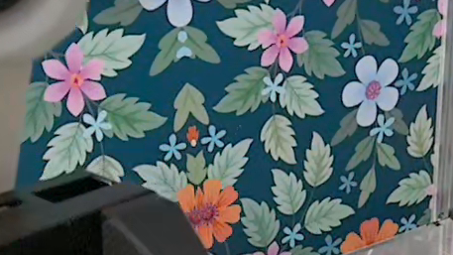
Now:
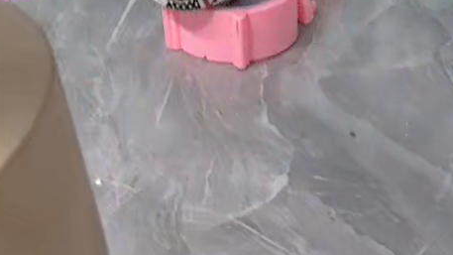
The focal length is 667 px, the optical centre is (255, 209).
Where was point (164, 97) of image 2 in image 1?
out of view
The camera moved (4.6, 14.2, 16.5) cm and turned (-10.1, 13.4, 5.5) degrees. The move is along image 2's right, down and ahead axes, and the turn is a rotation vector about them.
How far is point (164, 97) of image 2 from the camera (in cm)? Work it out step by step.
In image 1: out of view, so can't triangulate
Depth: about 50.4 cm
